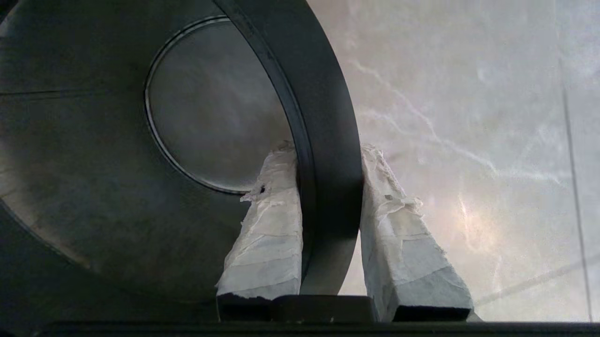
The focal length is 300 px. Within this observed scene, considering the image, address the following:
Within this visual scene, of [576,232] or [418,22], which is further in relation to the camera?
[576,232]

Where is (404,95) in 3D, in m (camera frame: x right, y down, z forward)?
(0.152, -0.110, 0.443)

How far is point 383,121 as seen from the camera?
44.8cm

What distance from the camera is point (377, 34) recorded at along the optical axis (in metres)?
0.419

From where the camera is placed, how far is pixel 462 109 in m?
0.455

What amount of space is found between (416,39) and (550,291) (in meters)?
0.521

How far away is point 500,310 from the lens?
0.556m

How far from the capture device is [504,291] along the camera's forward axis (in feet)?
1.783

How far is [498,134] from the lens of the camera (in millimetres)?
471

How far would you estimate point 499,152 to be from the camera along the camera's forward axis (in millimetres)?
480

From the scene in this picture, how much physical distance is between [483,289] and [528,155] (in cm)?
24.7

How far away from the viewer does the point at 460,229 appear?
50.5 cm

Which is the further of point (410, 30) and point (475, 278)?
point (475, 278)

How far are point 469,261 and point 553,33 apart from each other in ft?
1.241

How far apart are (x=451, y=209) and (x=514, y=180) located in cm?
11.6

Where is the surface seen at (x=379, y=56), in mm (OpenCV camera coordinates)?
(110, -162, 426)

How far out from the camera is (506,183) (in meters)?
0.494

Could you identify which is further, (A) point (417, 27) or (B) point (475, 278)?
(B) point (475, 278)

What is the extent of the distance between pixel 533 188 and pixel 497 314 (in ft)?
0.812

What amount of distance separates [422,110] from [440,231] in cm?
20.7

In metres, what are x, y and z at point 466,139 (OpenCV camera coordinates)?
(0.257, -0.049, 0.468)
